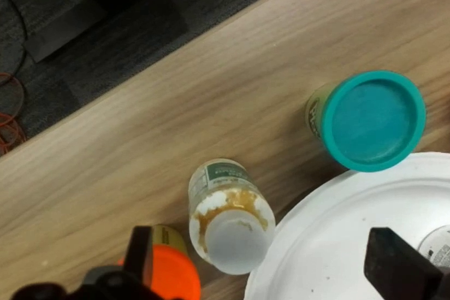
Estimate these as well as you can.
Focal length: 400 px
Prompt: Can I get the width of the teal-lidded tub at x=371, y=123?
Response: Maybe 52 millimeters.

